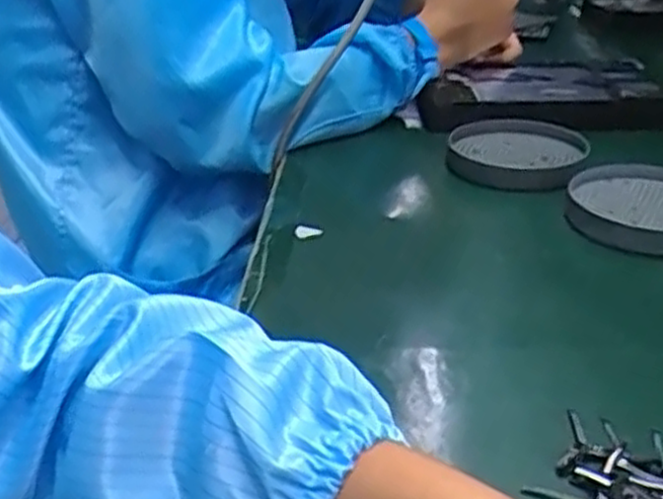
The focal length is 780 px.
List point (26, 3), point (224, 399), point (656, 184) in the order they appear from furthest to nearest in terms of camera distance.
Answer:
1. point (26, 3)
2. point (656, 184)
3. point (224, 399)

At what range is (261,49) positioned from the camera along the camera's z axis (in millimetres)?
668

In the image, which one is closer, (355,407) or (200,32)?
(355,407)

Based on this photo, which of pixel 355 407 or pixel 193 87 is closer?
pixel 355 407

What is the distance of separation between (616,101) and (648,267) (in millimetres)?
311

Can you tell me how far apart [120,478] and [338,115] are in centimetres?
49.6

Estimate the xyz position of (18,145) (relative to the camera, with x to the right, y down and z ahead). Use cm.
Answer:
(-29.2, -9.6, 73.7)

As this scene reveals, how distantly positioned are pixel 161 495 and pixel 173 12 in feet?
1.490

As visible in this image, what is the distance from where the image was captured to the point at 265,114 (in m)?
0.692

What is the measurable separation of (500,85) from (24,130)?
18.47 inches

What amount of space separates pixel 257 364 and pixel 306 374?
0.059ft

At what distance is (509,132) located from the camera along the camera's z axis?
2.301ft

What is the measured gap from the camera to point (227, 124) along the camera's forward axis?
0.672 meters

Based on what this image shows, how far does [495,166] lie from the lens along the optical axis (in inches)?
24.47

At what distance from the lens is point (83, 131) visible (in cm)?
74.8

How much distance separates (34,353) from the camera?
0.308 metres

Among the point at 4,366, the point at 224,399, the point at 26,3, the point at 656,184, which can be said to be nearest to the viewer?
the point at 224,399

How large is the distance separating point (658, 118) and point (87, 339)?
0.649 metres

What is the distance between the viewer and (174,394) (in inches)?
10.76

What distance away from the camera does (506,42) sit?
91.2cm

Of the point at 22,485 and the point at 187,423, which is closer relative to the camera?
the point at 187,423

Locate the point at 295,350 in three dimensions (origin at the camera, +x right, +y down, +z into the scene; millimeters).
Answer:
(-13, 36, 273)

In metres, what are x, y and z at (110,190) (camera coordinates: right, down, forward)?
(-0.210, -0.056, 0.747)
